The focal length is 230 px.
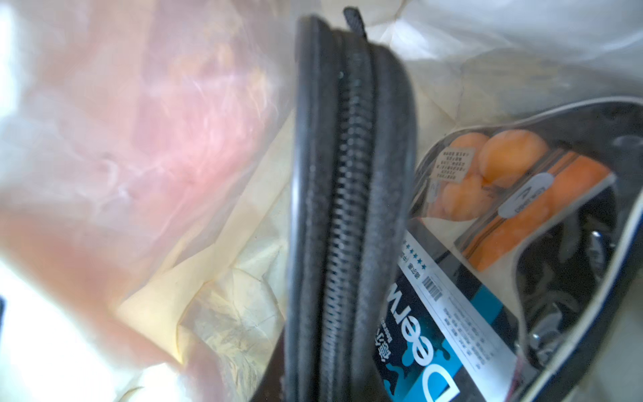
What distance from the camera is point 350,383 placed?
6.0cm

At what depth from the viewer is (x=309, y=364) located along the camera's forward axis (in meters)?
0.060

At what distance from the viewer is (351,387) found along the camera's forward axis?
0.198ft

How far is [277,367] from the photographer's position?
6.1cm

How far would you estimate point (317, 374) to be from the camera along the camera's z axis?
2.39 inches
